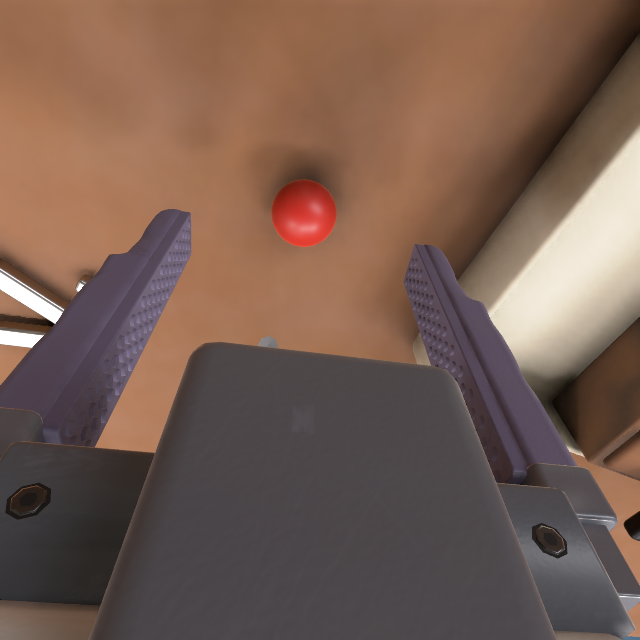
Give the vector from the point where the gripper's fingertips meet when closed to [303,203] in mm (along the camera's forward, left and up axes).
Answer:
(10, 0, 19)

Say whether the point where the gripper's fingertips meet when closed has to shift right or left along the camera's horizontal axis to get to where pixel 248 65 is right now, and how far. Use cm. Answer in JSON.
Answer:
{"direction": "left", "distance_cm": 2.1}

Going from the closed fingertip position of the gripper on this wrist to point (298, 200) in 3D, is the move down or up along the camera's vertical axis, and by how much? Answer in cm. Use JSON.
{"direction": "up", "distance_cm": 2.1}

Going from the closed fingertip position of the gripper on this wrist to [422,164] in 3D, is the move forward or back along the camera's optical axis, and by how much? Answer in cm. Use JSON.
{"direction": "forward", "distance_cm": 2.6}

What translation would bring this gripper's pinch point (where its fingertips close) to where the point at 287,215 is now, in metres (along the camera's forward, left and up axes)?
(0.012, 0.007, 0.015)

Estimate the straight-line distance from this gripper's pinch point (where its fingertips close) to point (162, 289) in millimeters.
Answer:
56

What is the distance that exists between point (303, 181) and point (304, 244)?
2.5cm

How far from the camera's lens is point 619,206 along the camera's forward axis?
200 mm

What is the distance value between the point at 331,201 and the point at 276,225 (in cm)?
2.5

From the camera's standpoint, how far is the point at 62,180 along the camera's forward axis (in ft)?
0.639

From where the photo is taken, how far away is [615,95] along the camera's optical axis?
16.3 centimetres

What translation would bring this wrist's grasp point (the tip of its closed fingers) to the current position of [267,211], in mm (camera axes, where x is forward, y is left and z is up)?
(37, 17, 23)

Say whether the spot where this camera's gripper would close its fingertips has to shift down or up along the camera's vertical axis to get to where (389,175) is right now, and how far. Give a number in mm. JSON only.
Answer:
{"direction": "up", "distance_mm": 36}

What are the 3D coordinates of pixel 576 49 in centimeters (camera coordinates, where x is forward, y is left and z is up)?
(17.0, -9.7, 10.3)

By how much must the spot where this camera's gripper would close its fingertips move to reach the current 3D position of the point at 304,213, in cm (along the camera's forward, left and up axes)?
(1.1, 0.0, 1.6)

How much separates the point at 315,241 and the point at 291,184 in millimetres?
25

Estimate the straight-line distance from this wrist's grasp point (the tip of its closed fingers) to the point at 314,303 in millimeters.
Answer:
67

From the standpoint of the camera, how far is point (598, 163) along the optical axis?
6.24 inches

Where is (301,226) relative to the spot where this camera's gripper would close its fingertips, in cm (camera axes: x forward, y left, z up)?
(1.3, 0.1, 1.1)

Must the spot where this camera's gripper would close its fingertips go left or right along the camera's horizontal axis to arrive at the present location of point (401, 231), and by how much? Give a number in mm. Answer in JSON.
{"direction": "right", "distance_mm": 45}
